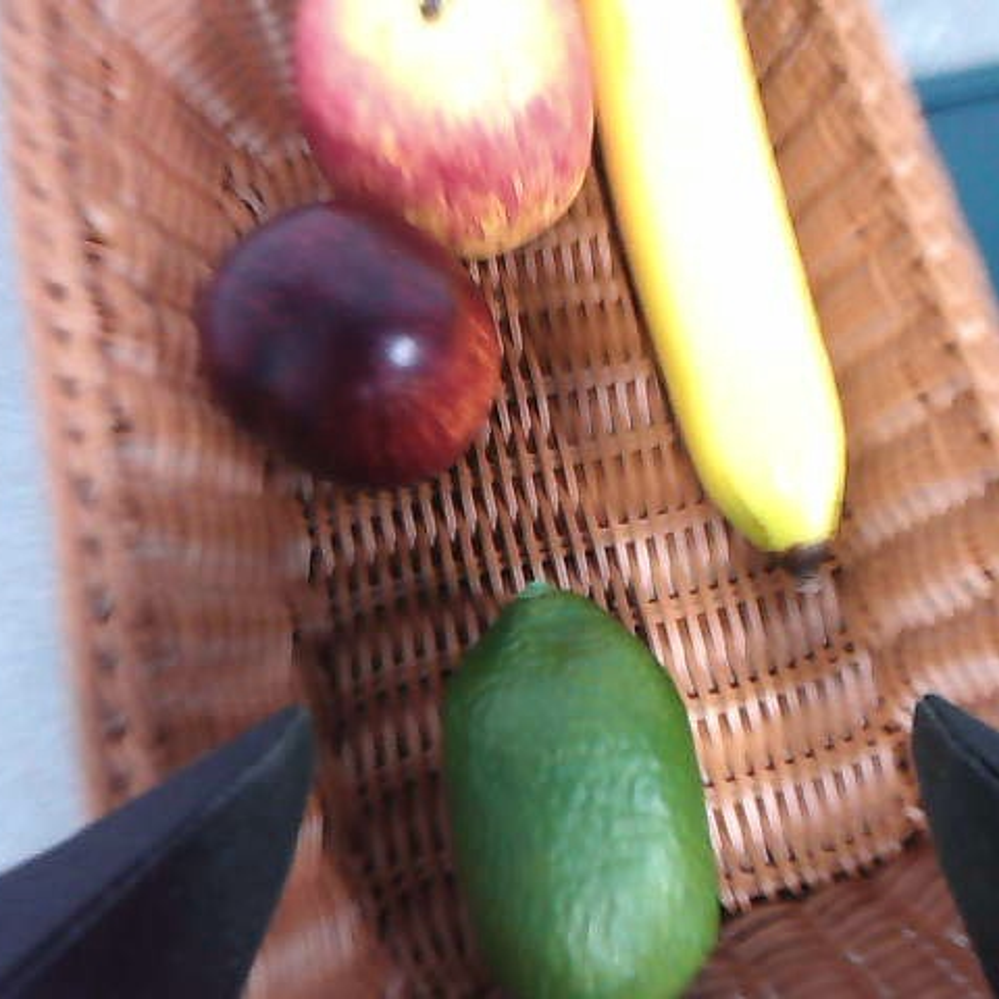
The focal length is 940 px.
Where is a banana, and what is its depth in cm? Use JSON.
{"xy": [725, 269], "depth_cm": 22.1}
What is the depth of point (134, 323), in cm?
20.5
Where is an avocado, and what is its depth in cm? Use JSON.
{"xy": [575, 804], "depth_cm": 17.4}
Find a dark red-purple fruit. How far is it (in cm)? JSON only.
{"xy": [352, 340], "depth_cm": 19.0}
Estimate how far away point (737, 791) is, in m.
0.229
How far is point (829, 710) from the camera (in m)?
0.237
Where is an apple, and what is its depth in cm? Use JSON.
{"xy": [444, 103], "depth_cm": 20.2}
